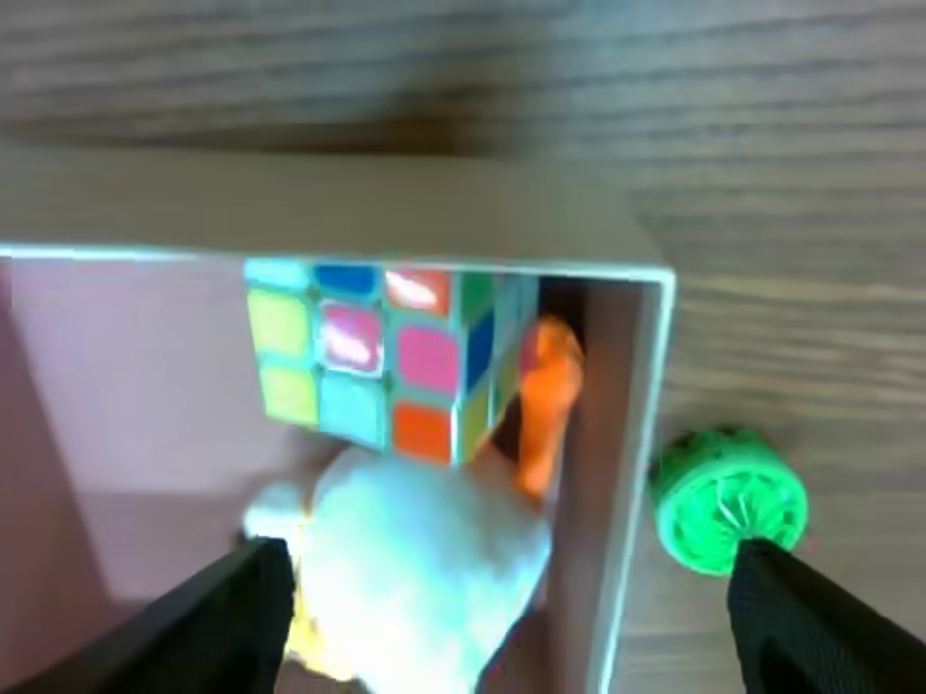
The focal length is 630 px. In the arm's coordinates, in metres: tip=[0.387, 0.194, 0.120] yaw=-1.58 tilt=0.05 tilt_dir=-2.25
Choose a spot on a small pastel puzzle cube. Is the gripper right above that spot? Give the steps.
Small pastel puzzle cube: at (386, 340)
Where the gripper would land: (491, 369)
Error right in the image ≈ -0.024 m
Error up in the image ≈ 0.010 m
Image right, in the arm's axes = (cos(yaw), sin(yaw)) = (cos(-1.58), sin(-1.58)) = (-0.009, -1.000)
Image up, in the arm's axes = (-sin(yaw), cos(yaw)) = (1.000, -0.009)
Move = error right × image right + error up × image up = -0.024 × (-0.009, -1.000) + 0.010 × (1.000, -0.009) = (0.010, 0.024) m
New position = tip + move = (0.387, 0.194) + (0.010, 0.024) = (0.397, 0.218) m
Distance to move = √(0.010² + 0.024²) = 0.026 m
Lined up (within 0.02 m)? 0.026 ≥ 0.02, so no
